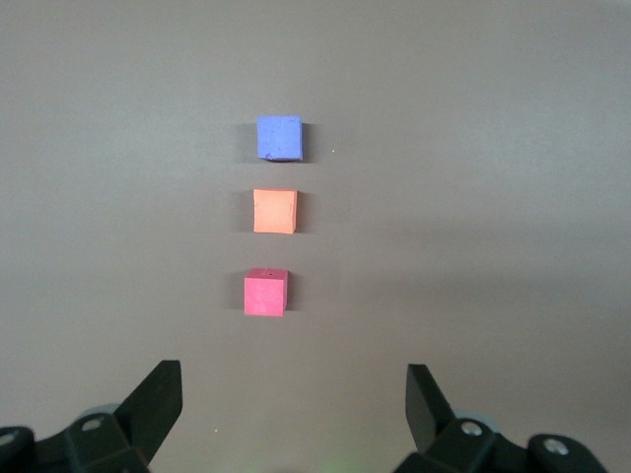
Input: Depth reading at point column 121, row 259? Reply in plain English.
Output: Looks like 0.638m.
Input: Give me the range from the camera to point column 205, row 415. Reply in plain English.
Output: Point column 205, row 415 sits about 0.681m away.
Input: From point column 121, row 259, how far is point column 379, row 287? Reply in plain English.
Output: About 0.434m, straight-line.
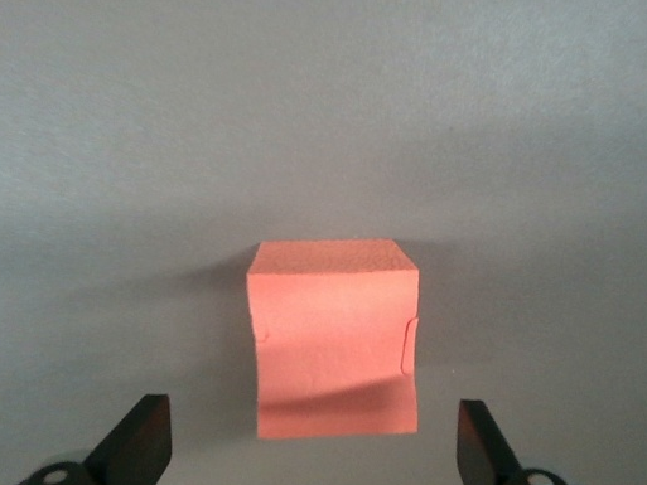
Input: Depth reading at point column 73, row 224? Reply in plain English.
Output: Looks like 0.218m.
Input: Give me the range from the camera to point column 59, row 101. Reply in plain English.
Output: Point column 59, row 101 sits about 0.208m away.
Input: From point column 59, row 101, how far is point column 73, row 224? Reply in plain English.
Output: About 0.052m, straight-line.
